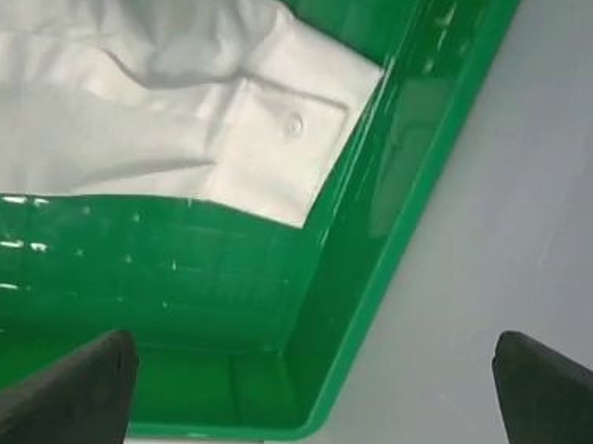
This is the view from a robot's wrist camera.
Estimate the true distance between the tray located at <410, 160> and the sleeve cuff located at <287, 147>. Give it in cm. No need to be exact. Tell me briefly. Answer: Going straight from the tray located at <410, 160> to the sleeve cuff located at <287, 147> covers 6cm.
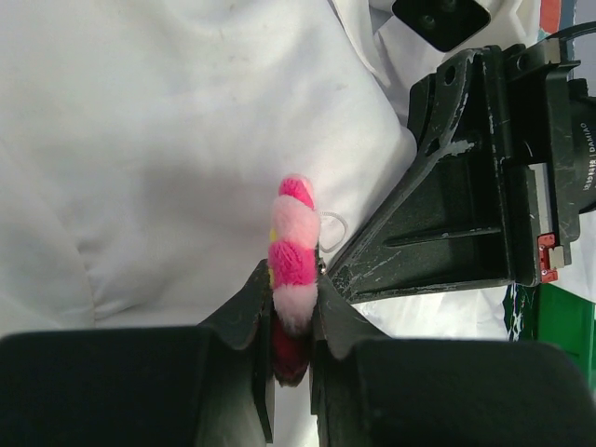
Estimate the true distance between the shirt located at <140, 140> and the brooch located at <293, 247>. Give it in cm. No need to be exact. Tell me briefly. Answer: Going straight from the shirt located at <140, 140> to the brooch located at <293, 247> covers 8cm.
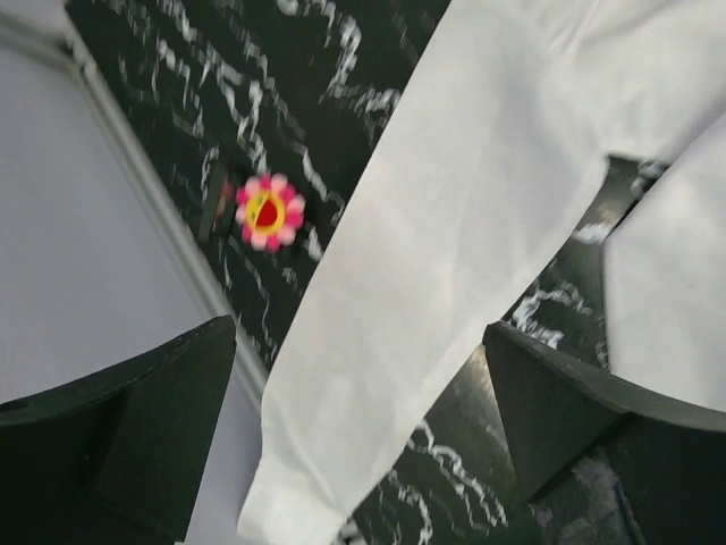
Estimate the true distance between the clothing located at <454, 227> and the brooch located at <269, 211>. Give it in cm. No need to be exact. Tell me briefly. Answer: Going straight from the clothing located at <454, 227> to the brooch located at <269, 211> covers 16cm.
